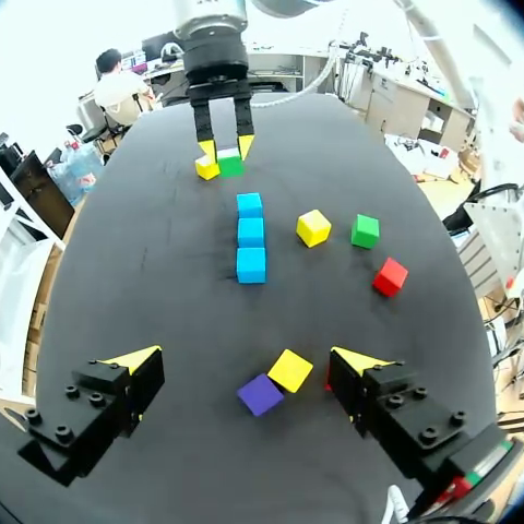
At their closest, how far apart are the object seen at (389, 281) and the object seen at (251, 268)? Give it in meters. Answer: 0.129 meters.
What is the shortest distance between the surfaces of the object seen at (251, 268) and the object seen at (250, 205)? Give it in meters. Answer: 0.056 meters.
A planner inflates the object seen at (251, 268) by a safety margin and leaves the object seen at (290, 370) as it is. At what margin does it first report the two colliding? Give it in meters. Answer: 0.084 meters.
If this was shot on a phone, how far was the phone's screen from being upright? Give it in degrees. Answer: 59°.
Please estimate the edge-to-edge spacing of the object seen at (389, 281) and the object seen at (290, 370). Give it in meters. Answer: 0.127 meters.
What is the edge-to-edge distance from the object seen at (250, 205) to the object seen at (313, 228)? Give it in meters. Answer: 0.046 meters.
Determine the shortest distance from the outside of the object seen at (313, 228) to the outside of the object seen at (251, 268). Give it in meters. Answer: 0.060 meters.
